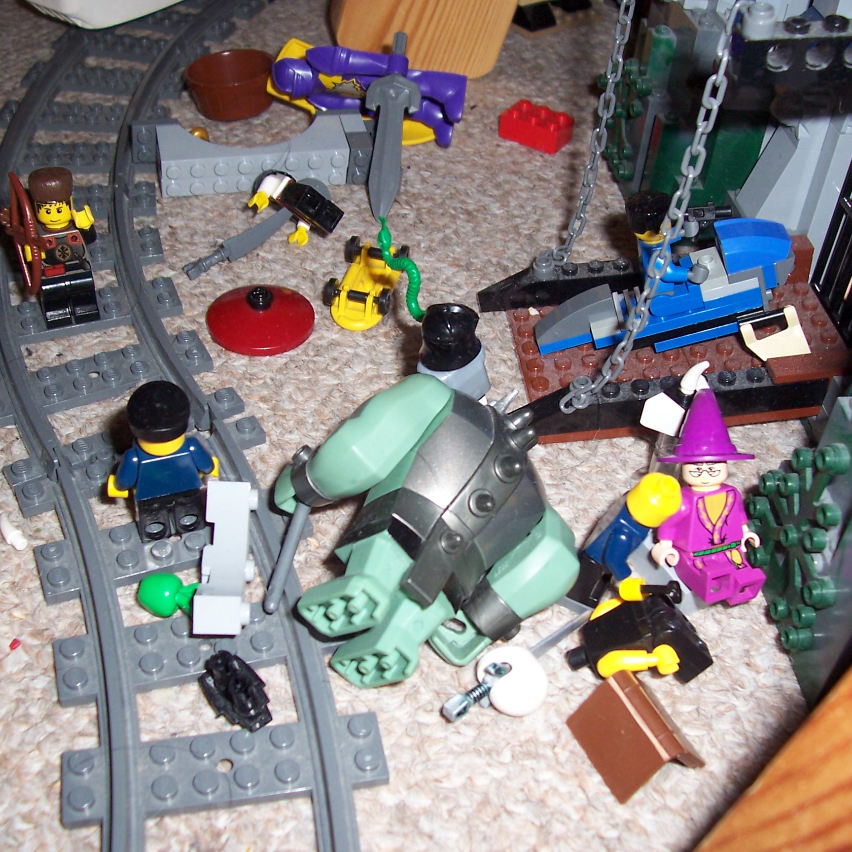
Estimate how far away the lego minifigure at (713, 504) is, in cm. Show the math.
Opposite edges: (698, 373), (720, 600)
Actual span ≈ 5.3 cm
Span in the image = √((720 − 698)² + (600 − 373)²) = 228 px
Focal length ≈ 1110 px
Depth = focal length × actual span ÷ span in the image = 1110 × 5.3 ÷ 228 = 25.8 cm
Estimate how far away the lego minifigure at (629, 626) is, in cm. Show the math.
Opposite edges: (565, 655), (711, 656)
Actual span ≈ 3.2 cm
Span in the image = √((711 − 565)² + (656 − 655)²) = 146 px
Depth = focal length × actual span ÷ span in the image = 1110 × 3.2 ÷ 146 = 24.3 cm
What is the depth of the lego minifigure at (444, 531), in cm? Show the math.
Opposite edges: (373, 395), (466, 664)
Actual span ≈ 6.4 cm
Span in the image = √((466 − 373)² + (664 − 395)²) = 285 px
Depth = focal length × actual span ÷ span in the image = 1110 × 6.4 ÷ 285 = 24.9 cm
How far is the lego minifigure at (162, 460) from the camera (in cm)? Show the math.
Opposite edges: (183, 390), (143, 541)
Actual span ≈ 3.6 cm
Span in the image = √((183 − 143)² + (541 − 390)²) = 156 px
Depth = focal length × actual span ÷ span in the image = 1110 × 3.6 ÷ 156 = 25.6 cm
